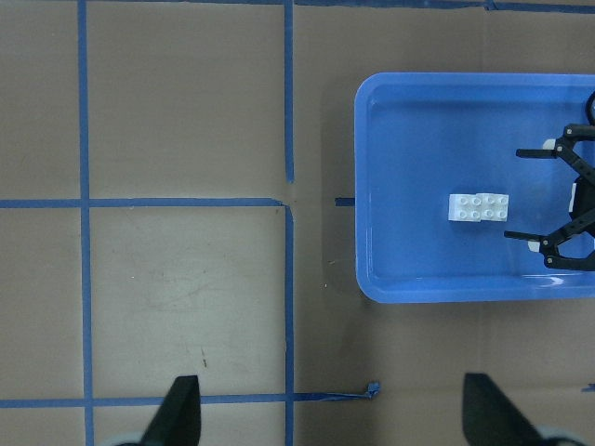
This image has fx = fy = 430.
Please estimate how far the shallow blue plastic tray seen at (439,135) lies ahead of the gripper tips along its pointing axis. Roughly is fine.
=> 0.39 m forward.
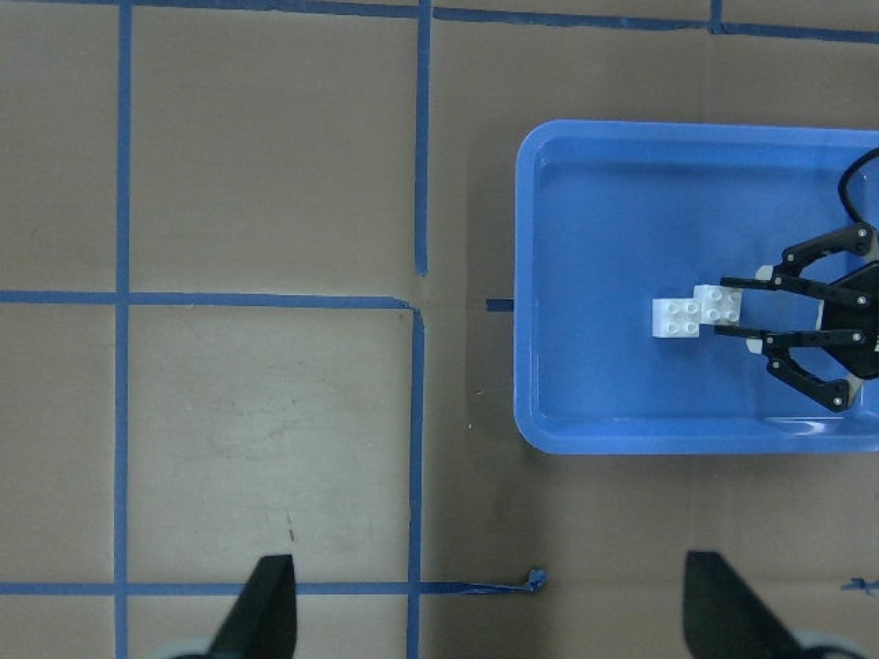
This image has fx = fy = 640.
Please estimate how far the shallow blue plastic tray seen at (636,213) lies ahead of the gripper tips along its pointing axis. Roughly is fine.
=> 0.39 m forward.
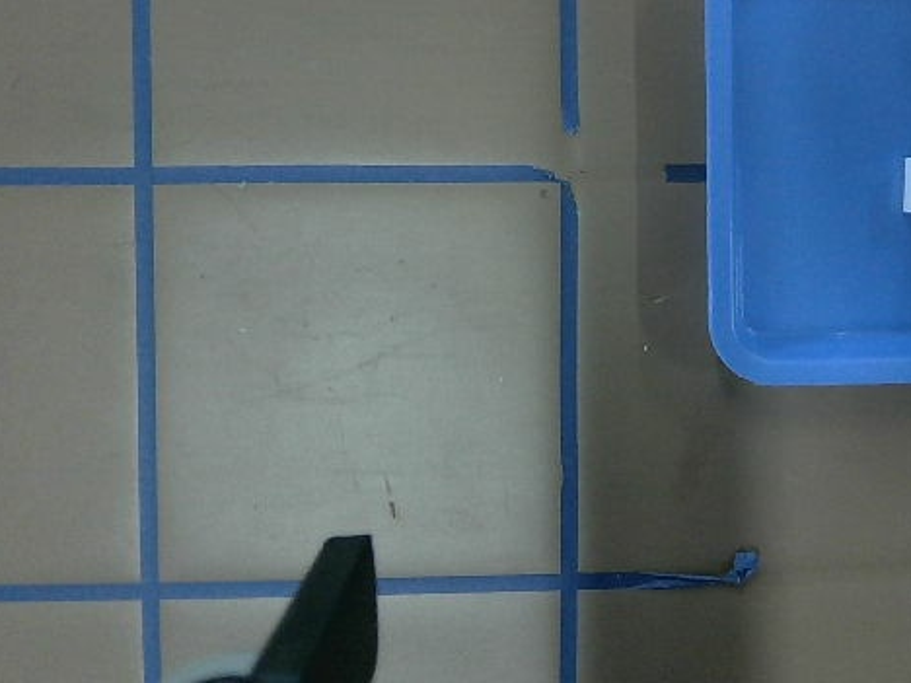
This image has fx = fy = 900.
Please estimate how far the shallow blue plastic tray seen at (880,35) lies ahead of the gripper tips along its pointing axis. Roughly is fine.
=> 0.39 m forward.
